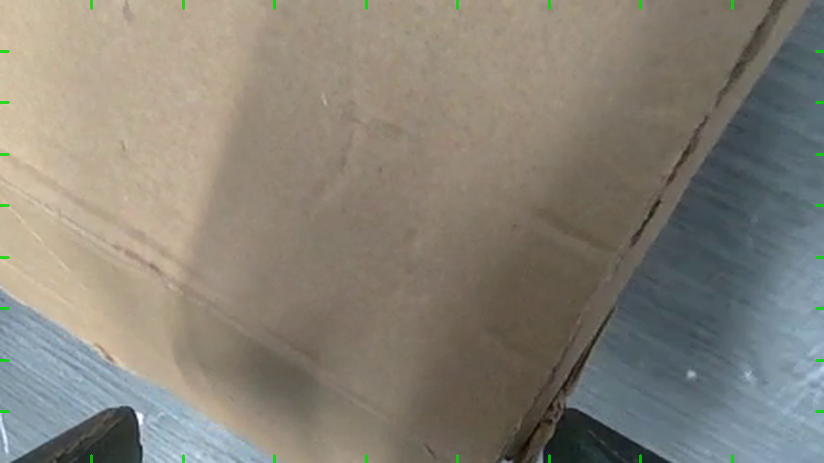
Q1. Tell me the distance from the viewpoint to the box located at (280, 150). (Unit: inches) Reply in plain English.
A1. From the lens, the box located at (280, 150) is about 4.9 inches away.

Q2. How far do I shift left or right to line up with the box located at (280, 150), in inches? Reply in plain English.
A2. In the left-right direction, the box located at (280, 150) is displaced from the claw by 0.3 inches to the left.

